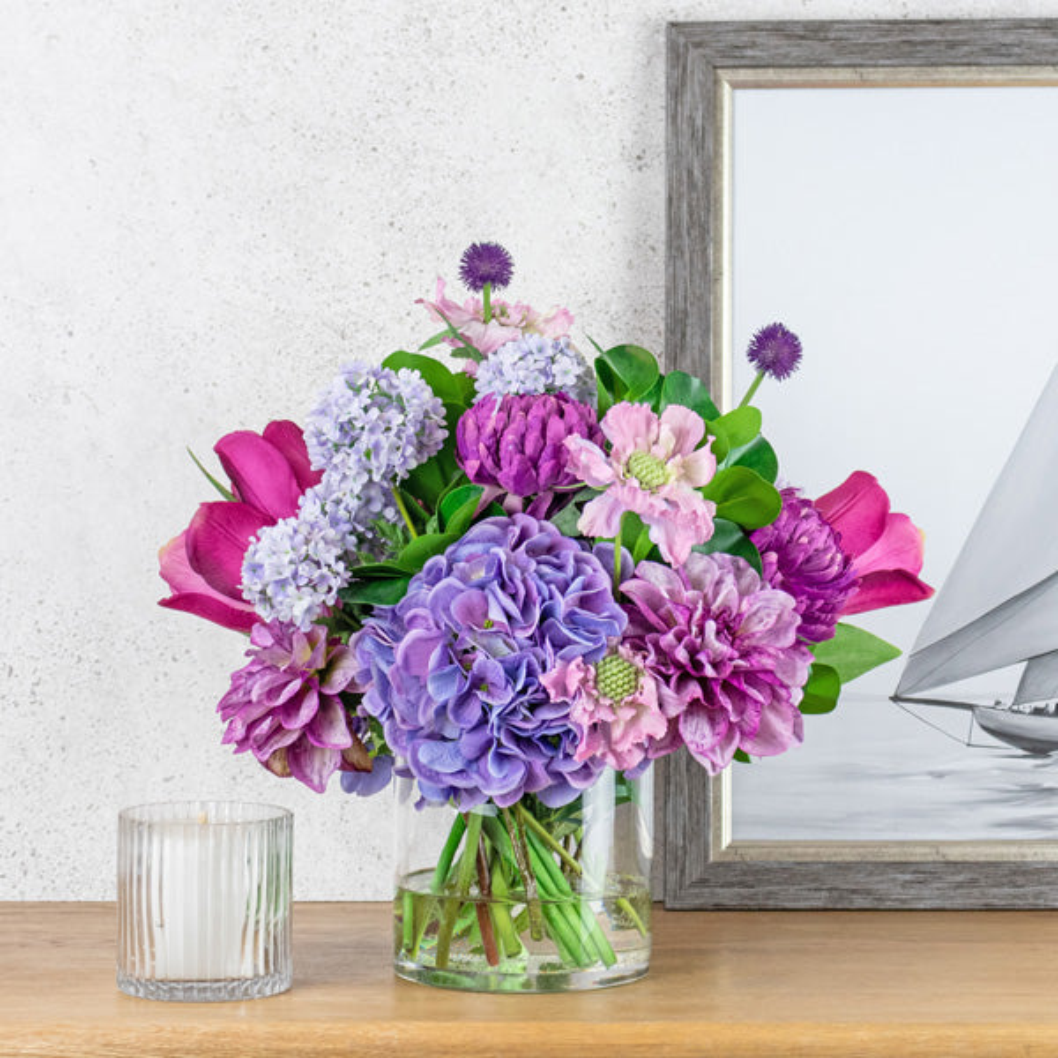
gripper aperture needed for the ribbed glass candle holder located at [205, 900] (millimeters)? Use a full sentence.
The breadth of the ribbed glass candle holder located at [205, 900] is about 90 millimeters.
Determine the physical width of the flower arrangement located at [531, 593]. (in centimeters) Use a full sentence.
Side to side, the width of the flower arrangement located at [531, 593] is about 38.5 centimeters.
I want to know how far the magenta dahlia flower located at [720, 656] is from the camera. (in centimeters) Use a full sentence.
From where the picture was taken, the magenta dahlia flower located at [720, 656] is about 102.1 centimeters away.
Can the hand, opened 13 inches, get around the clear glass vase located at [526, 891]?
Yes.
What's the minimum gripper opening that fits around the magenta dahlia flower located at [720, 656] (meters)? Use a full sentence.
The real width of the magenta dahlia flower located at [720, 656] is roughly 0.101 meters.
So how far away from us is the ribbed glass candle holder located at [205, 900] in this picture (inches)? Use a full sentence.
The distance from the camera to the ribbed glass candle holder located at [205, 900] is 42.8 inches.
